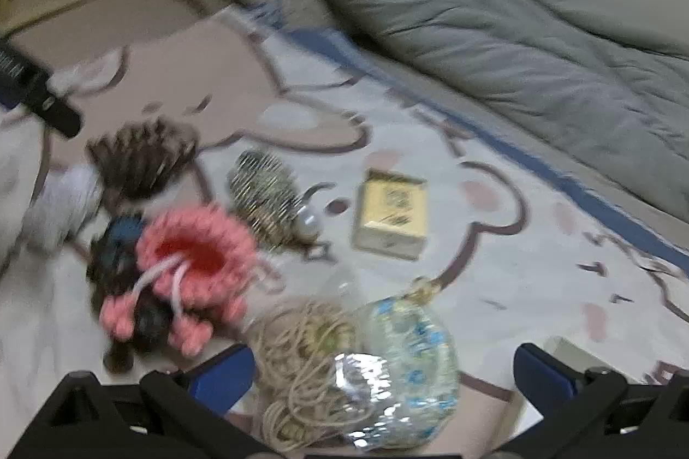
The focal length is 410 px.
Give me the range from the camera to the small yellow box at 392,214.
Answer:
It's 31.9 cm away.
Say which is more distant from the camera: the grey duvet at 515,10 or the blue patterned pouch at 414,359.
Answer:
Farther: the grey duvet
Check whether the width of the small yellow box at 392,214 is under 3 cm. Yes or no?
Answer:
No
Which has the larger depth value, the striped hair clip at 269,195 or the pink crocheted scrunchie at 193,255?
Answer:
The striped hair clip is the more distant one.
